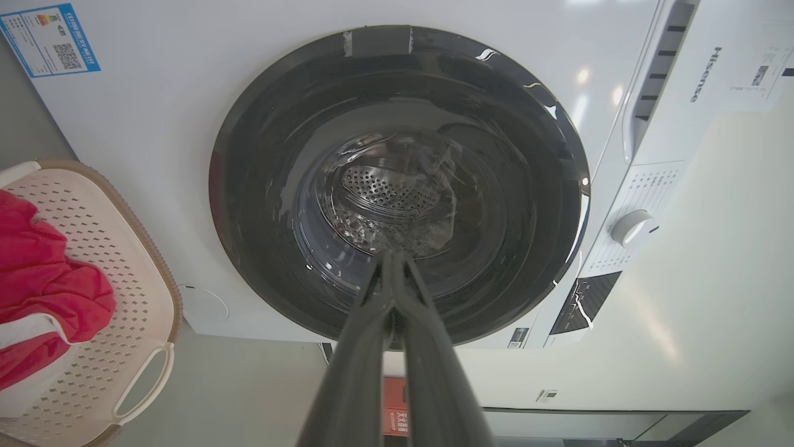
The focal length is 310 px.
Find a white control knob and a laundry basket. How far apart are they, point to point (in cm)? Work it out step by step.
White control knob: at (633, 230), depth ≈ 46.6 cm
Laundry basket: at (72, 418), depth ≈ 36.0 cm
Offset in the image plane ≈ 81.3 cm
Depth offset = 46.6 - 36.0 = 10.6 cm
Straight-line distance = sqrt(offset in the image plane^2 + depth offset^2) = sqrt(81.3^2 + 10.6^2) = 82.0 cm
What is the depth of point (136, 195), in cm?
46.7
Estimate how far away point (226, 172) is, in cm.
39.7
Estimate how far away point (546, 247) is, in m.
0.443
